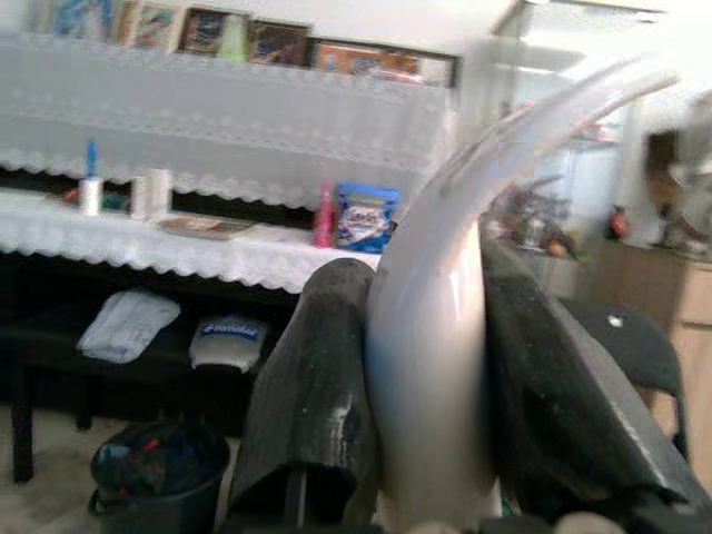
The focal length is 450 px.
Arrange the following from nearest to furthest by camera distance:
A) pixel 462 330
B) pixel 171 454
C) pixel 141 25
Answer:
pixel 462 330
pixel 171 454
pixel 141 25

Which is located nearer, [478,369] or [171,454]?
[478,369]

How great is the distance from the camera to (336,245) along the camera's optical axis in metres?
1.139

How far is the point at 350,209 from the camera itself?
3.660 ft

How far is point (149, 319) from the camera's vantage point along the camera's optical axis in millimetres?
1100

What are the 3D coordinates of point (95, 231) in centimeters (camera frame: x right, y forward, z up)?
(-64.1, 110.3, 7.1)

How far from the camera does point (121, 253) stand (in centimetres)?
110.8

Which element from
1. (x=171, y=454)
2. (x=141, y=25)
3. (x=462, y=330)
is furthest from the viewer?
(x=141, y=25)

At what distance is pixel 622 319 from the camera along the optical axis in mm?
986

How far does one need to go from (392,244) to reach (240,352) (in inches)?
41.48

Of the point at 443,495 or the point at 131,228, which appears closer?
the point at 443,495

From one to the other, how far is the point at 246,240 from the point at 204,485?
1.776ft

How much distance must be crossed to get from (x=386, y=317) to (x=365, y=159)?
4.046 feet

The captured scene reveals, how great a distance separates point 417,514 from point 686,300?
1390 millimetres

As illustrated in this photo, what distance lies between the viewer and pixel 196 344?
108.8 centimetres

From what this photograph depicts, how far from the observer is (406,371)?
64 millimetres

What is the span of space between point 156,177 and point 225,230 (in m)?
0.253

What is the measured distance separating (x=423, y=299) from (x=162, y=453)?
3.571 ft

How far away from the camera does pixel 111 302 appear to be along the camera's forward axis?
3.635 feet

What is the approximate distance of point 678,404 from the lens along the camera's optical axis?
3.029ft

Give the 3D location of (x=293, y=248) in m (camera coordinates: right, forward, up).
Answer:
(-0.151, 1.079, 0.029)

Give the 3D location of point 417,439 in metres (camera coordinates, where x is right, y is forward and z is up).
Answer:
(0.009, 0.065, -0.026)

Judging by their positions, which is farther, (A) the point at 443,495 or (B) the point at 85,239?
(B) the point at 85,239
